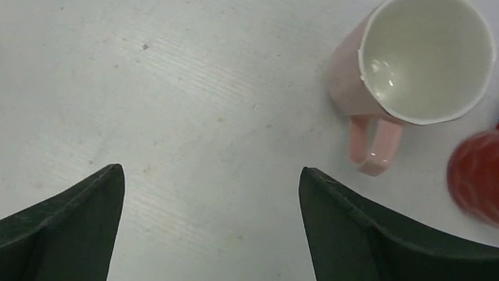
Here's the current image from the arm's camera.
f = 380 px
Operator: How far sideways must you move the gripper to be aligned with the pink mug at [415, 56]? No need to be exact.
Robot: 15 cm right
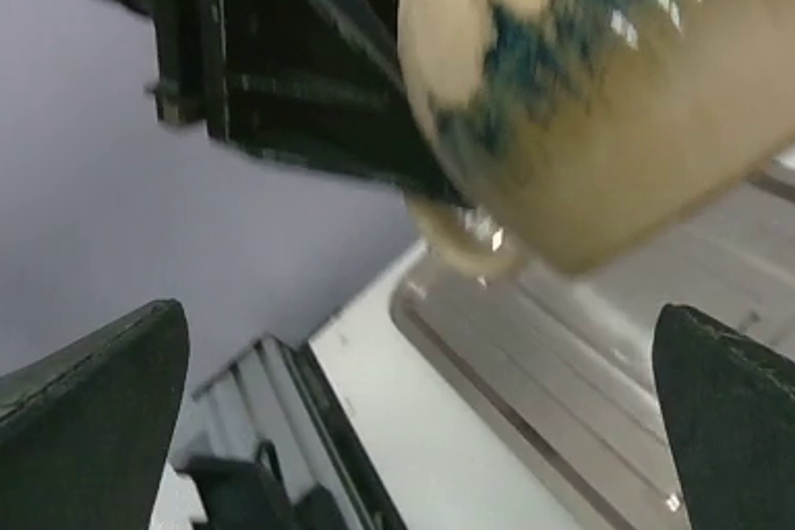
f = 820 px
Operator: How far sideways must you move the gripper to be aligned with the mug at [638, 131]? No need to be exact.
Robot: 4 cm right
